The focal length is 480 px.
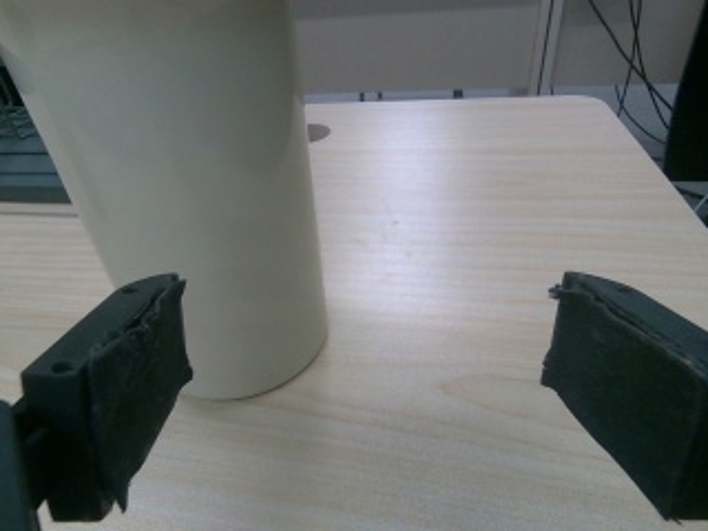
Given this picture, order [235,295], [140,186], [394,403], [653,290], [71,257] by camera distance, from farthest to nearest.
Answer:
1. [71,257]
2. [653,290]
3. [394,403]
4. [235,295]
5. [140,186]

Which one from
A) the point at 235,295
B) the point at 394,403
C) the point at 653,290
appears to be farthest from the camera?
the point at 653,290

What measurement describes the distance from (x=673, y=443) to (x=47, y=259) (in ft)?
0.99

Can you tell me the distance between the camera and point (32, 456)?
58 millimetres

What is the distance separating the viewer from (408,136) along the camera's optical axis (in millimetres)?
394

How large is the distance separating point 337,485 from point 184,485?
1.94 inches

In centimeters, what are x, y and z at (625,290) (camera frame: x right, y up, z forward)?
(4.7, -0.4, 8.7)

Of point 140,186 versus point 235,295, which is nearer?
point 140,186

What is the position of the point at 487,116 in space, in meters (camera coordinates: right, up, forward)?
(0.115, 0.129, 0.422)

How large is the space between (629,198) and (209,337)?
255 millimetres

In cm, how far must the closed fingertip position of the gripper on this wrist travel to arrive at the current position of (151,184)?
6.6

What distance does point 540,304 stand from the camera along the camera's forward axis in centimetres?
21.6

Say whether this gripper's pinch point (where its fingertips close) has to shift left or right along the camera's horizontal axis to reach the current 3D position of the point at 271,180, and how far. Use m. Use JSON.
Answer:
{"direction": "left", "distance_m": 0.027}

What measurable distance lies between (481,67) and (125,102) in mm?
1594

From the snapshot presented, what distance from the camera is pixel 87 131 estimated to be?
0.388ft

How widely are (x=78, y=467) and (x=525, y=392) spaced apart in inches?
6.01

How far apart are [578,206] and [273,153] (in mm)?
210

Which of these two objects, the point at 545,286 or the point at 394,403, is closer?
the point at 394,403

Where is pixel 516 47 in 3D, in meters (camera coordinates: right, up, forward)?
(0.488, 0.658, 1.479)

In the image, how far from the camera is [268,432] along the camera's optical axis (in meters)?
0.17

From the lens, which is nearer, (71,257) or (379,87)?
(71,257)

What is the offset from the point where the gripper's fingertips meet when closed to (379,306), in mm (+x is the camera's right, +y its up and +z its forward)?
(9, -10, 107)

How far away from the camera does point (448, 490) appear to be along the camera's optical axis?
0.15 m

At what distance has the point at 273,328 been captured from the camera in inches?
6.59

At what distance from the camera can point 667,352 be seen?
0.07 meters

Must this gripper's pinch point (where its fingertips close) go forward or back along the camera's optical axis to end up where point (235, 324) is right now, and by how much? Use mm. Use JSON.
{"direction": "forward", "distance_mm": 46}

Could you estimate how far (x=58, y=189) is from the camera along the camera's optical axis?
327 millimetres
